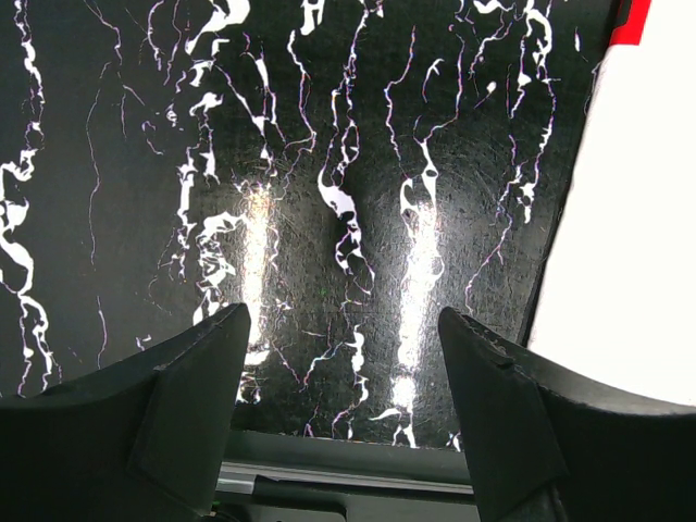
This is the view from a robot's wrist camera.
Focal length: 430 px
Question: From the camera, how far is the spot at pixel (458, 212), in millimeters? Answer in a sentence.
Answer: The estimated depth of the spot at pixel (458, 212) from the camera is 284 mm.

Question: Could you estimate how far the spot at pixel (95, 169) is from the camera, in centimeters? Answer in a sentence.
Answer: The spot at pixel (95, 169) lies at roughly 27.7 cm from the camera.

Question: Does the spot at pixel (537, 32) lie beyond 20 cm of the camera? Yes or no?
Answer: yes

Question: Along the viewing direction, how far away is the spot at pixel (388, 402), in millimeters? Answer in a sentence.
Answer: Along the camera's viewing axis, the spot at pixel (388, 402) is 308 mm out.

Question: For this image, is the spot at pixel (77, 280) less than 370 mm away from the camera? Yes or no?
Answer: yes

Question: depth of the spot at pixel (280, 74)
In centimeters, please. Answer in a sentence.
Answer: The distance between the lens and the spot at pixel (280, 74) is 26.7 cm.

